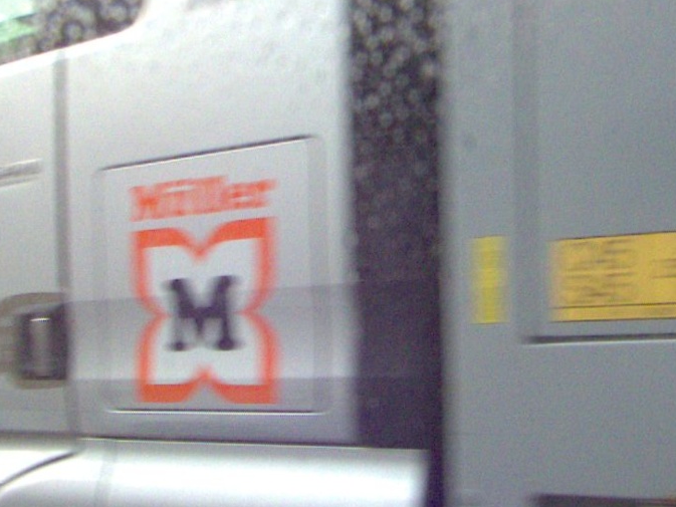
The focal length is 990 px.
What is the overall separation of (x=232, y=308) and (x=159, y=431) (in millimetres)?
326

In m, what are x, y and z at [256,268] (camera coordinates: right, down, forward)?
(-0.17, 0.03, 2.06)

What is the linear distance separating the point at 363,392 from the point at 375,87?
61 cm

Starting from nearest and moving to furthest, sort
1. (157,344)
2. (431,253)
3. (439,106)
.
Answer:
(439,106)
(431,253)
(157,344)

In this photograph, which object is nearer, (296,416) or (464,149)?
(464,149)

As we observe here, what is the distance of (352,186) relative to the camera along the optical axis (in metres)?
2.02

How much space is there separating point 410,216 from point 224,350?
477 mm

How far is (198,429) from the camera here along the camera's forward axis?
2.09m

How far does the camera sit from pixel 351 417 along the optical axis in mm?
2038

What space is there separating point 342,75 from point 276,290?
0.45m

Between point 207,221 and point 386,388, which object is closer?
point 386,388

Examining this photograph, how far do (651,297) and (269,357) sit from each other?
2.58ft

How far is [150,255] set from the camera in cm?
213

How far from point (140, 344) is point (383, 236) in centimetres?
58

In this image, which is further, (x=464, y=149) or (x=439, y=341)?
(x=439, y=341)

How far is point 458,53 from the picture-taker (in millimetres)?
2102

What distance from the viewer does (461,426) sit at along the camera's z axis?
1.76m

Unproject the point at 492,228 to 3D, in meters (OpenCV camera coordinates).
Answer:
(0.27, -0.04, 1.77)

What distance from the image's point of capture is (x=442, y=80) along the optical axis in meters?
1.78

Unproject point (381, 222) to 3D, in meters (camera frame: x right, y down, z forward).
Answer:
(0.08, -0.06, 1.99)

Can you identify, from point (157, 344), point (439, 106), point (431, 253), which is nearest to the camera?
point (439, 106)

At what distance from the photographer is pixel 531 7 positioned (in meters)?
1.71

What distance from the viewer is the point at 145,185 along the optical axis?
2159 mm
